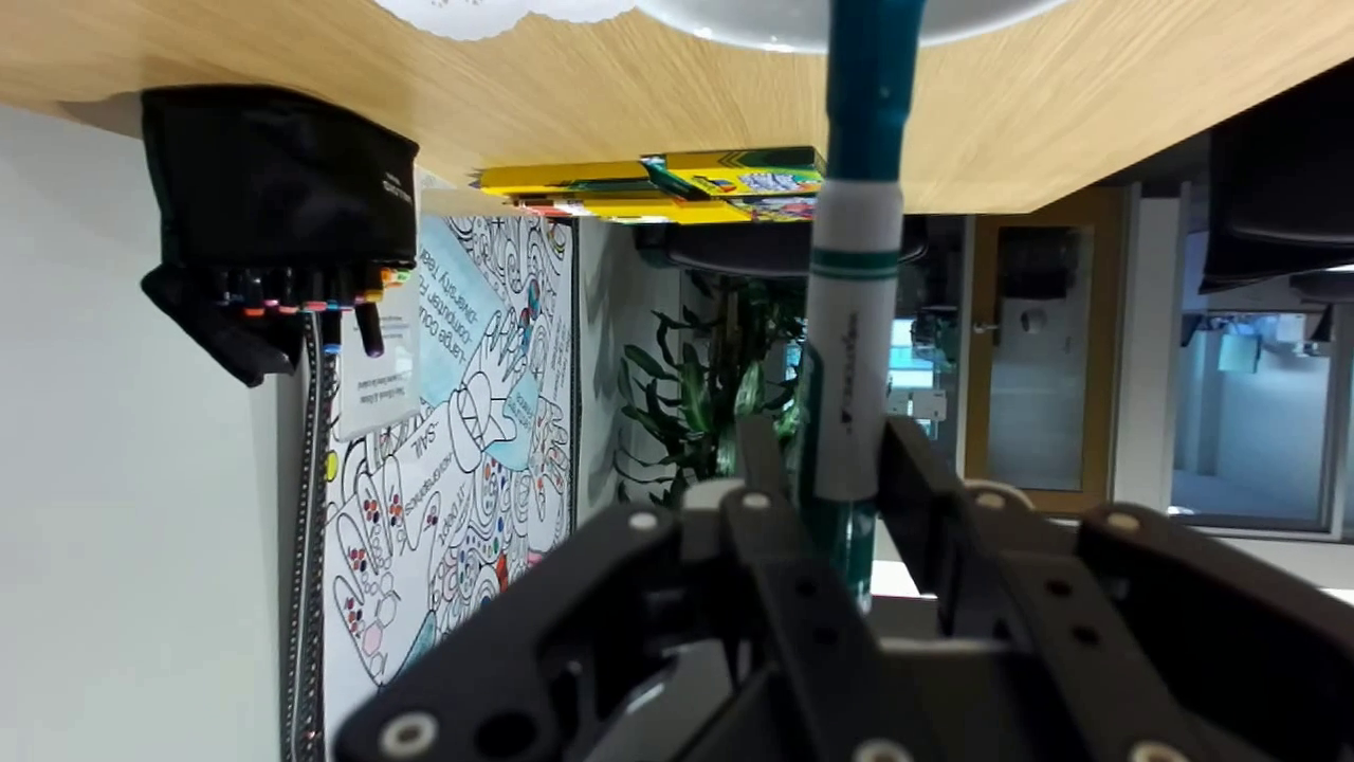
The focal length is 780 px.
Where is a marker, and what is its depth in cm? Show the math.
Pixel: (862, 72)
Opposite edges: (809, 296), (894, 304)
Span in the image = sqrt((894 - 809)^2 + (304 - 296)^2) = 85 px
Actual span: about 1.6 cm
Depth = focal length * actual span / span in the image = 780 * 1.6 / 85 = 14.7 cm
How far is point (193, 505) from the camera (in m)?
0.859
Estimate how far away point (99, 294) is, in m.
0.737
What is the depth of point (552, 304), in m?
2.005
